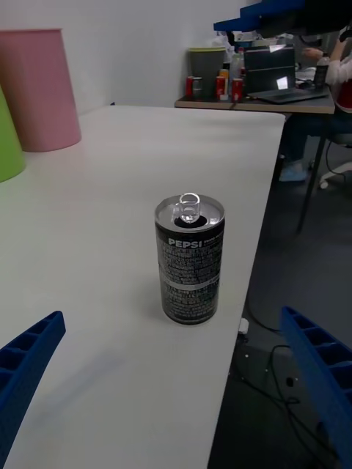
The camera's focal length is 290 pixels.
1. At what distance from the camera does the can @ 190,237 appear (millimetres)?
About 197 mm.
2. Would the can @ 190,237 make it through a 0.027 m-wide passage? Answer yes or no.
no
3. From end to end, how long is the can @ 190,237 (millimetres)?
I'd say 113 mm.
